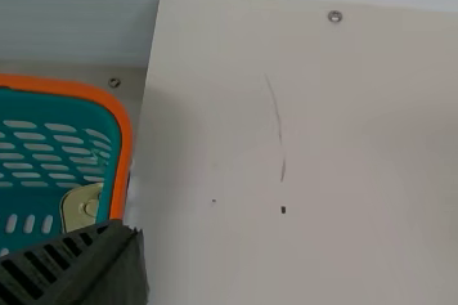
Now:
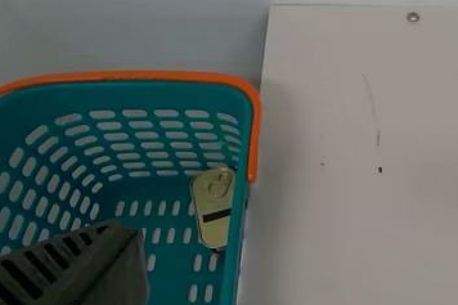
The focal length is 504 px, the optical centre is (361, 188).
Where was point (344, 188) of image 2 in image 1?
[238, 231]
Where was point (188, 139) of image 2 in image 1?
[54, 152]
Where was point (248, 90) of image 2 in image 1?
[117, 110]
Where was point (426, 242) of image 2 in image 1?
[330, 301]
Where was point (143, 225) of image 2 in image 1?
[5, 245]
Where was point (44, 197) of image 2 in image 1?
out of view
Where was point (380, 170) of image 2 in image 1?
[282, 209]
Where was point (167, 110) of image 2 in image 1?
[21, 121]
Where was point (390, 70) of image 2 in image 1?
[303, 82]
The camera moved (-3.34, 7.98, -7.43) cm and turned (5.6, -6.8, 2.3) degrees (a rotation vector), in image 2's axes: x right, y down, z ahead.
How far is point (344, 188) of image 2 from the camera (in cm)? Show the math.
Match in image 1: (238, 231)
Lens distortion: small
With the camera's turn undone = (238, 231) rotated by (-5.6, 6.8, -2.3) degrees = (301, 283)
Disparity in y = 283 - 188 = 95 px
Pixels from centre = 283 - 188 = 95 px
Depth = (focal length × move down - pixels from centre × move ahead) / disparity = (504 × 7.98 - 95 × (-7.43)) / 95 = (4021.92 - (-705.85)) / 95 = 4727.77 / 95 = 49.8 cm
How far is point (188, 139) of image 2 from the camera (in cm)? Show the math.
Match in image 1: (54, 152)
Lens distortion: small
With the camera's turn undone = (54, 152) rotated by (-5.6, 6.8, -2.3) degrees = (131, 212)
Disparity in y = 212 - 139 = 73 px
Pixels from centre = 212 - 188 = 24 px
Depth = (focal length × move down - pixels from centre × move ahead) / disparity = (504 × 7.98 - 24 × (-7.43)) / 73 = (4021.92 - (-178.32)) / 73 = 4200.24 / 73 = 57.5 cm
